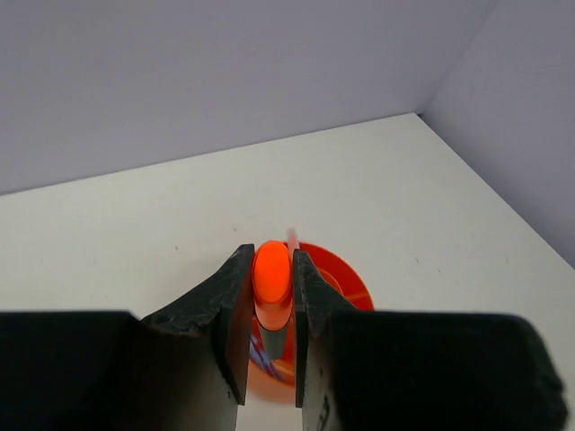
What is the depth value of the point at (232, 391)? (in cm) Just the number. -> 10.5
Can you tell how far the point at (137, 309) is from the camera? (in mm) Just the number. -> 385
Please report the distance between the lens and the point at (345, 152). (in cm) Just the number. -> 64.7
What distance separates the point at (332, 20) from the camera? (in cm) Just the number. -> 47.5
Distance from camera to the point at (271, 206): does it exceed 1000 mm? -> no
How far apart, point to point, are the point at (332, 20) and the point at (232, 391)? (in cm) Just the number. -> 49.6
